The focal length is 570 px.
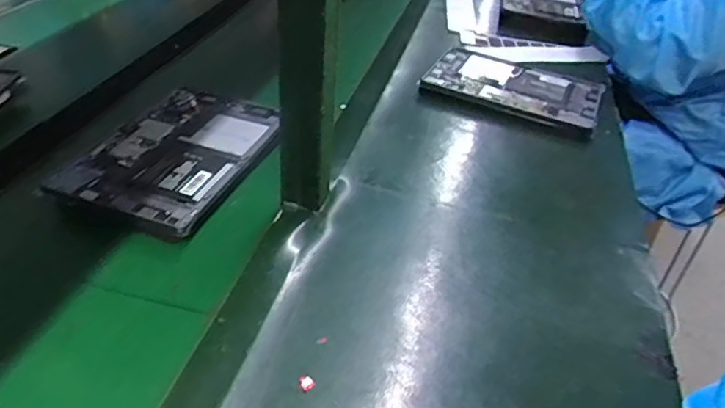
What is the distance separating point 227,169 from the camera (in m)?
0.633

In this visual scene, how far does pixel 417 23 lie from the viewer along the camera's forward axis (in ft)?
3.594

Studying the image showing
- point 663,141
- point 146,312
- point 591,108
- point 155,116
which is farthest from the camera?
point 663,141

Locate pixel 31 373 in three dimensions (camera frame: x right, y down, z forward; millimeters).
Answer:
(-259, 132, 448)

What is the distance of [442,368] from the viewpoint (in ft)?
1.551

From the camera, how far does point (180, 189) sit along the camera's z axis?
601mm

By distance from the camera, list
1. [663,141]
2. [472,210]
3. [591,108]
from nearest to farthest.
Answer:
1. [472,210]
2. [591,108]
3. [663,141]

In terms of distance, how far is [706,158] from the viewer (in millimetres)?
1054

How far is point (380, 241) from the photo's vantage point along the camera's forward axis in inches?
23.33

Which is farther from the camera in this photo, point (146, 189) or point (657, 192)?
point (657, 192)

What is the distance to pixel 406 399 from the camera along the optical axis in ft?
1.465

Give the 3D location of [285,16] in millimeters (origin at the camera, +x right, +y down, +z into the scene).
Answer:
(-65, -160, 489)

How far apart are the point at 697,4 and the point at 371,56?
1.675ft

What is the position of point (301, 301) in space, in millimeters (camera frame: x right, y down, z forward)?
(-55, 87, 512)

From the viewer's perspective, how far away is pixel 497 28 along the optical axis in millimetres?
1122

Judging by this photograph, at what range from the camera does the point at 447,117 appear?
814 millimetres

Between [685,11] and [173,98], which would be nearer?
[173,98]

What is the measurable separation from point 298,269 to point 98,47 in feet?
4.769

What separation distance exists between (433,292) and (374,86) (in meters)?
0.416

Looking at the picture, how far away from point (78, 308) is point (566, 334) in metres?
0.430

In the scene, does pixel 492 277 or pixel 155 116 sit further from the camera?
pixel 155 116

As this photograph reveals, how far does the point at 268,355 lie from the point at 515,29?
0.884m

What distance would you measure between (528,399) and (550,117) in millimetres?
471
